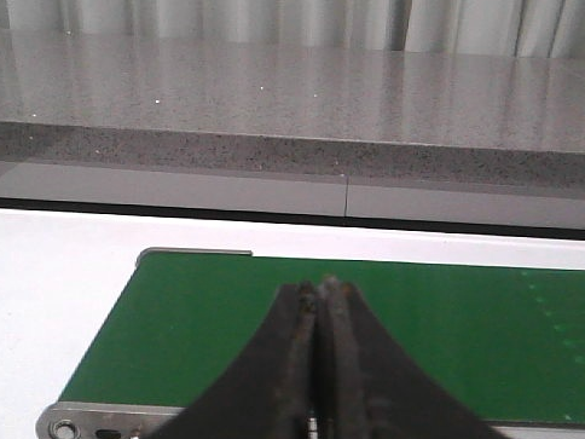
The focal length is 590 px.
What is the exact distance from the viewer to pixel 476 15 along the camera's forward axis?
1.065m

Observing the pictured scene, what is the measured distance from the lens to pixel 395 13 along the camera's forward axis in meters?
1.071

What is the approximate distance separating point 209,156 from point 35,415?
0.993 feet

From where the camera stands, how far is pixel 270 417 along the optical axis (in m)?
0.073

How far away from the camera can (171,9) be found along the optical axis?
106.8 cm

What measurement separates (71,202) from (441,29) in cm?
75.7

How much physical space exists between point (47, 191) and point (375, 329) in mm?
620

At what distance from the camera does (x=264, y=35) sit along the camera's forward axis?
111.8 cm

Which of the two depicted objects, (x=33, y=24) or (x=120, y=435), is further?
(x=33, y=24)

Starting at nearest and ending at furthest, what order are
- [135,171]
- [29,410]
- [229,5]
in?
[29,410] < [135,171] < [229,5]

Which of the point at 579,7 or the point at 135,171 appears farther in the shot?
the point at 579,7

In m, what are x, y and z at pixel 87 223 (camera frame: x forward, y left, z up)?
(0.623, 0.211, -0.003)

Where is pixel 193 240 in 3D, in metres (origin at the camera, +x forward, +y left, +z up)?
(0.595, 0.098, -0.020)

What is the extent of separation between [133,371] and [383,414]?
25.9 cm

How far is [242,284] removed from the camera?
389 mm

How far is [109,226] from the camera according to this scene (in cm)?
61.8

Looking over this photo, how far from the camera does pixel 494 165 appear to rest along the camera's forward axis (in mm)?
587

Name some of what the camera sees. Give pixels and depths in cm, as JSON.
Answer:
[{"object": "belt", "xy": [435, 333], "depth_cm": 34.5}]
